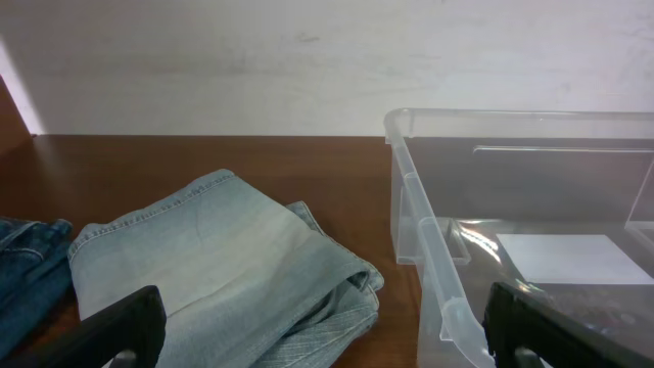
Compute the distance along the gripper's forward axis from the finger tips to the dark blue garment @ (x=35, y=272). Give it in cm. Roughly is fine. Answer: 15 cm in the pointing direction.
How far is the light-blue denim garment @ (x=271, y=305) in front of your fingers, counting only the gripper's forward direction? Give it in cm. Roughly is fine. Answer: It's 11 cm.
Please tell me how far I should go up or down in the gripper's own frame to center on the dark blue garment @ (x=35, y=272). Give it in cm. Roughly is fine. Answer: Go 12 cm down.
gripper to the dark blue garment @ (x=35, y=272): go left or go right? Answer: I'd say left.
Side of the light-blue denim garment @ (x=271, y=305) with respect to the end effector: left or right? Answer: Should be left.
